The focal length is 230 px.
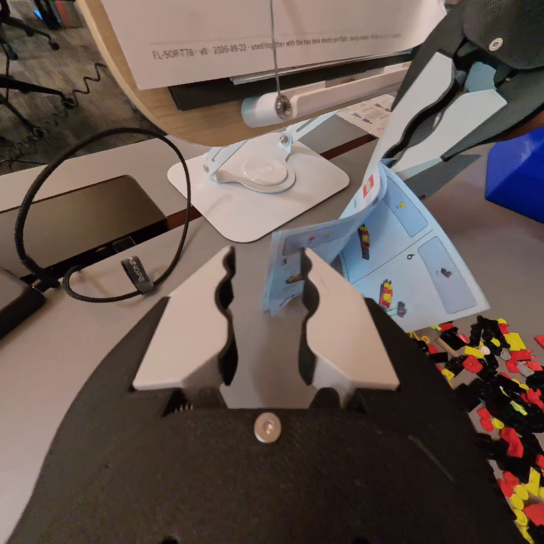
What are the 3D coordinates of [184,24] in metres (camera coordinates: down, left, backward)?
(-0.107, 0.038, -0.099)

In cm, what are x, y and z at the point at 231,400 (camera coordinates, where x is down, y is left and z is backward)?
(9.7, 3.1, -17.2)

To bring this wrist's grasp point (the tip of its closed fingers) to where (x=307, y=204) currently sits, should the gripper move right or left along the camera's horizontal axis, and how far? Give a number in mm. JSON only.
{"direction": "right", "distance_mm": 47}

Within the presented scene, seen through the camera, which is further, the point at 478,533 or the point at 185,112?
the point at 185,112

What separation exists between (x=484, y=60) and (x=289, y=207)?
0.194 metres

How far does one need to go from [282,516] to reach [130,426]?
3.9 cm

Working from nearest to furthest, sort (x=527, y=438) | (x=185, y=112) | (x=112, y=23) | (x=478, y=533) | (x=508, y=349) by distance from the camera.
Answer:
(x=478, y=533) < (x=112, y=23) < (x=185, y=112) < (x=527, y=438) < (x=508, y=349)

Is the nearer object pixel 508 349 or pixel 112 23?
pixel 112 23

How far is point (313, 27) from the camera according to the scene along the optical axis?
138 millimetres

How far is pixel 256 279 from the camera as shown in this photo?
23.4cm

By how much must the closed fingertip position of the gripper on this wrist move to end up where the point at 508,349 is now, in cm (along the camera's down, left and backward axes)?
(9.1, -23.2, -7.2)

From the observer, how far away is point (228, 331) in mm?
78

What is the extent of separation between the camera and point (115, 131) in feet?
0.545

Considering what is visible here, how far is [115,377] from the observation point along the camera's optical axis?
6.4cm

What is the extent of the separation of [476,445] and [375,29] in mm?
254

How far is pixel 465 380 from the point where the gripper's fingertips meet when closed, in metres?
0.212

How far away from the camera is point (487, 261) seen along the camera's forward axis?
292 mm

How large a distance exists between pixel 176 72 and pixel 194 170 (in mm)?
220

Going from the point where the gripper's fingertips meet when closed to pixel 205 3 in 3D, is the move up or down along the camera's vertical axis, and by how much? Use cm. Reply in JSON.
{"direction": "up", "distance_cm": 10.4}

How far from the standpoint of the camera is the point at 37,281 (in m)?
0.185

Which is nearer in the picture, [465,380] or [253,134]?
[253,134]

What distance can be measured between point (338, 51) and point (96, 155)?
318mm

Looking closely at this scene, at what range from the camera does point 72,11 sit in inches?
96.59

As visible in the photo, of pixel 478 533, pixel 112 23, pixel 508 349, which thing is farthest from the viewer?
pixel 508 349

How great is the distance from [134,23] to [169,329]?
119mm

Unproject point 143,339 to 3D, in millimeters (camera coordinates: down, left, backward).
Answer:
(22, 42, -75)

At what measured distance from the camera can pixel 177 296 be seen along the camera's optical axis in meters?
0.094
